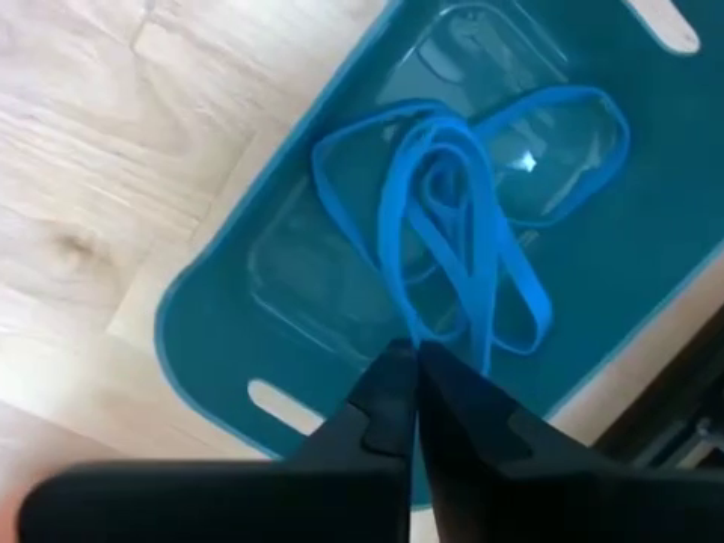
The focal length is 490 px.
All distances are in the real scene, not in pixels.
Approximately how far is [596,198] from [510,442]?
130 millimetres

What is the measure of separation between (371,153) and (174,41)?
2.77 inches

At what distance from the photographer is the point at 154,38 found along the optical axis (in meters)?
0.152

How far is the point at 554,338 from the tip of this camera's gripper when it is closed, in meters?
0.071

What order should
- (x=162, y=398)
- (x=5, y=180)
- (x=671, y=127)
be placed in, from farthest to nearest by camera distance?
1. (x=162, y=398)
2. (x=5, y=180)
3. (x=671, y=127)

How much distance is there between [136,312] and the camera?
0.181 metres

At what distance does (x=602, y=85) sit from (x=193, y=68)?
0.430 feet

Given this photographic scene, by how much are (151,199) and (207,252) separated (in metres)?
0.049

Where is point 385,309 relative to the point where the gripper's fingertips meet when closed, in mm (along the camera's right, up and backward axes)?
(-4, 5, -74)

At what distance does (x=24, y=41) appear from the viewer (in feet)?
0.492

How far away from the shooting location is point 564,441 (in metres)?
0.063

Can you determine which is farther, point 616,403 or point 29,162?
point 616,403

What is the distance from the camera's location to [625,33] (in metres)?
0.134

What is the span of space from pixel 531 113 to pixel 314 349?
0.113 m

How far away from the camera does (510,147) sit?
0.167 meters

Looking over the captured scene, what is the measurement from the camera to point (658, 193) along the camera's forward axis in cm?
14.7

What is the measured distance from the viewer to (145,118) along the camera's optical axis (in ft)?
0.523

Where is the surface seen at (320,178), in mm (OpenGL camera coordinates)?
(-14, 31, -163)

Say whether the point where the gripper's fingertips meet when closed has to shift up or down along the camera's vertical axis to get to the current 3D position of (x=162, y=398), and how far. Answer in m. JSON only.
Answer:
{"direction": "down", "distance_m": 0.031}

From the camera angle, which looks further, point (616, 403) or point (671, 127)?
point (616, 403)

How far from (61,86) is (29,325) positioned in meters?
0.086

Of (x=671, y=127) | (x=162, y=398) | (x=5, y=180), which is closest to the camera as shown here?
(x=671, y=127)

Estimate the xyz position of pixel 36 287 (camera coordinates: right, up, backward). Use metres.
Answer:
(-0.115, -0.006, -0.175)

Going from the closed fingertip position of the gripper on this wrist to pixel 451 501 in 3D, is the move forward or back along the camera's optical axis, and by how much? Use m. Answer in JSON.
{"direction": "back", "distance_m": 0.030}

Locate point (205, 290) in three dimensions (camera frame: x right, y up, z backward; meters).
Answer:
(-0.045, -0.005, -0.141)

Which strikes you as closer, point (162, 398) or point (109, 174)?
point (109, 174)

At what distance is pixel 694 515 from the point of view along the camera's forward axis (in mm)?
35
